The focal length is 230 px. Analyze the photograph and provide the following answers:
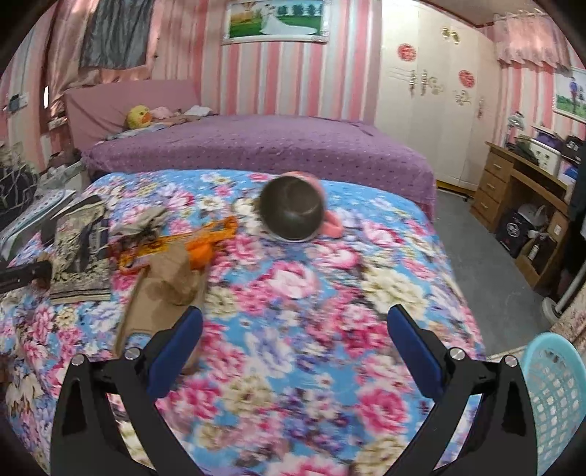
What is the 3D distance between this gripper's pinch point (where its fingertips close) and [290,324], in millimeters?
51

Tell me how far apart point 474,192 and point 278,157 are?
2535 millimetres

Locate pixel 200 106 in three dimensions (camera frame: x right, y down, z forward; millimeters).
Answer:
(-1254, -1818, 2481)

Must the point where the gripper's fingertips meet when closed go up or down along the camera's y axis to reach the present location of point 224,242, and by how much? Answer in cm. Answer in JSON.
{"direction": "up", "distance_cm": 3.4}

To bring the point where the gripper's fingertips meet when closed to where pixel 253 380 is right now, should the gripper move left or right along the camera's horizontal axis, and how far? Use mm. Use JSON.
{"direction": "left", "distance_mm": 28}

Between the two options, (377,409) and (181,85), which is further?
(181,85)

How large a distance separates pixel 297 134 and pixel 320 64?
6.389ft

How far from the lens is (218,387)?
0.12 meters

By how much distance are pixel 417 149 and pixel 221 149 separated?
6.630 ft

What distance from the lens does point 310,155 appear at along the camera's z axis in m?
0.87

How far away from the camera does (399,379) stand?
4.97 inches

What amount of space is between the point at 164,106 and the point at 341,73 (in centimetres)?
205.3

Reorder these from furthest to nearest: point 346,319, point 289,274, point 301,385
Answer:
point 289,274 → point 346,319 → point 301,385

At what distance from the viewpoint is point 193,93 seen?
2.28 meters

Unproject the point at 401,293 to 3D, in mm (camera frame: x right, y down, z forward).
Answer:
(101, 49, 192)

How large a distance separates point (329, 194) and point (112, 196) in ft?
1.35

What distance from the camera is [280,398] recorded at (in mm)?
120

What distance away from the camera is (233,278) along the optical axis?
20.6 centimetres

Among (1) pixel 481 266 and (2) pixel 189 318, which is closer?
(2) pixel 189 318

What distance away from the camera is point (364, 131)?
1.33m

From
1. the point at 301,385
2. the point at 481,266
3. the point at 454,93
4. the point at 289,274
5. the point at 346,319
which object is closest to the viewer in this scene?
the point at 301,385

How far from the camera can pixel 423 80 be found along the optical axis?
1547 millimetres

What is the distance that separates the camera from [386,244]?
255mm

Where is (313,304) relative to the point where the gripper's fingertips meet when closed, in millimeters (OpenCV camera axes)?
(16, 18, 58)

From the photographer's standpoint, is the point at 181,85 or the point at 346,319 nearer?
the point at 346,319

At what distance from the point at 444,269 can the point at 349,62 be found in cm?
285.2

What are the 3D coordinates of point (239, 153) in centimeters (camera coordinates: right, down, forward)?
(-22.9, -36.8, 88.9)
